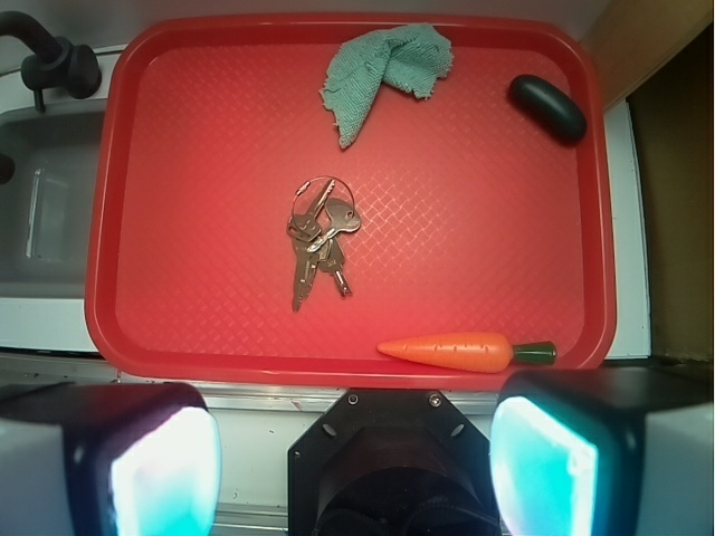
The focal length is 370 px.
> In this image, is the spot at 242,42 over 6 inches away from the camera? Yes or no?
yes
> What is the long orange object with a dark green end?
A toy carrot
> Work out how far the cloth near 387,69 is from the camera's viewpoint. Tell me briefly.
Looks like 11.7 inches.
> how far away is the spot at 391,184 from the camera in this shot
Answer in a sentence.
Its depth is about 11.6 inches.
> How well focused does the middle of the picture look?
Fairly sharp
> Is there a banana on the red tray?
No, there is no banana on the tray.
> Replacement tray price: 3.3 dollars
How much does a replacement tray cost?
A replacement tray costs 3.3 dollars.
